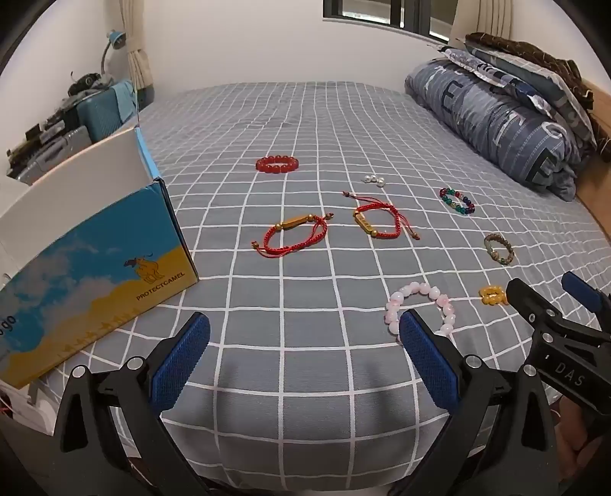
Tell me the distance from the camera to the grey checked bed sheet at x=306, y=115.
69.5 cm
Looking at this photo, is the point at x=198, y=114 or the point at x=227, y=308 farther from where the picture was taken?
the point at x=198, y=114
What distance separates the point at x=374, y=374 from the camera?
15.1 cm
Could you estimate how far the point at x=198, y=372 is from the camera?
15.0 cm
